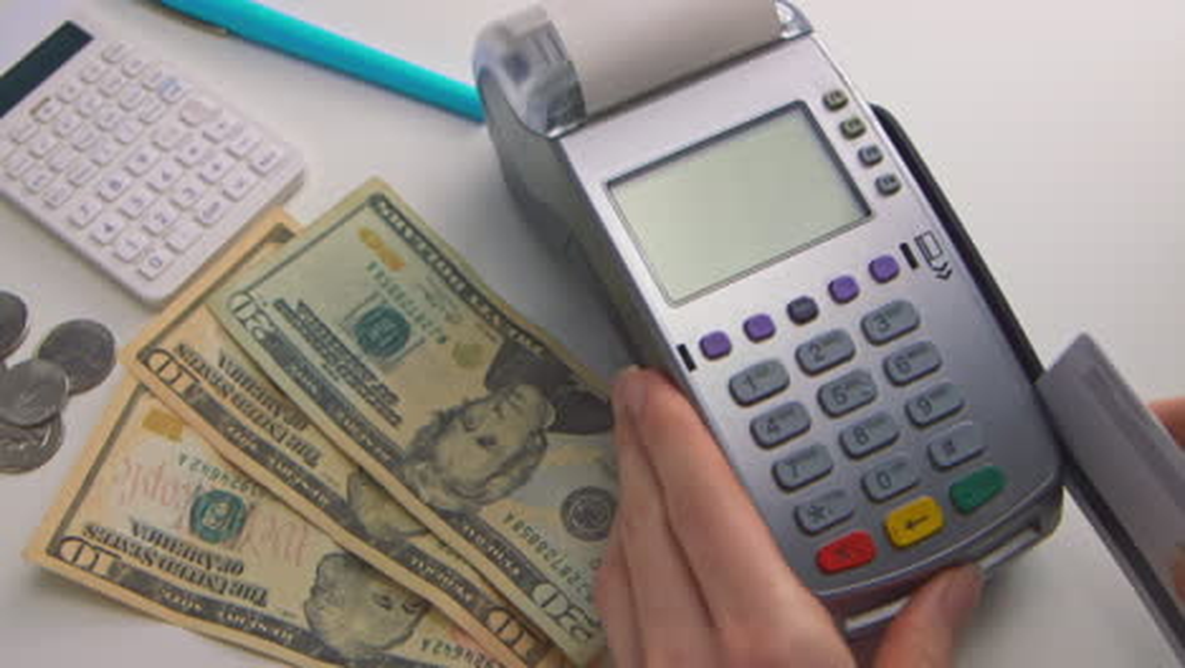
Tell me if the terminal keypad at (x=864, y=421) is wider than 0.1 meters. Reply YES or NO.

NO.

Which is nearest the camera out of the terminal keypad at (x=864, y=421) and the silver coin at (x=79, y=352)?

The terminal keypad.

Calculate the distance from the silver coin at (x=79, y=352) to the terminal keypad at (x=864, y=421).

246 millimeters.

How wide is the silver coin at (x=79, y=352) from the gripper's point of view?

22 millimeters.

